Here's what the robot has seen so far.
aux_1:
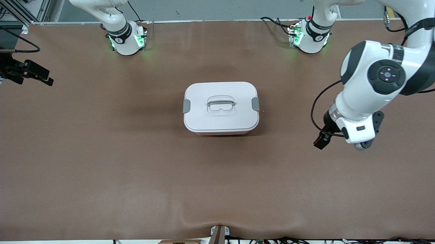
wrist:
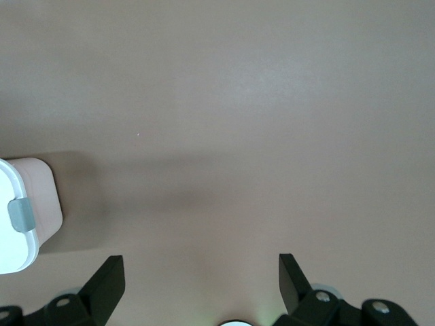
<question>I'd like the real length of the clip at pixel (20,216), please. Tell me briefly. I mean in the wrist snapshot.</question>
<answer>0.067 metres, roughly.</answer>
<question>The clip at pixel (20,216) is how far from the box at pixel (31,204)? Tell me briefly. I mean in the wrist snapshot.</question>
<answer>About 0.031 metres, straight-line.</answer>
